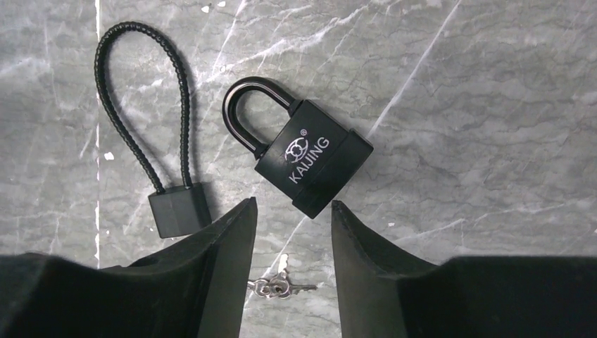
Tell me how far the end effector's fingertips are from the black KAIJING padlock at (313, 165). Give it in cm. Answer: 3.5 centimeters
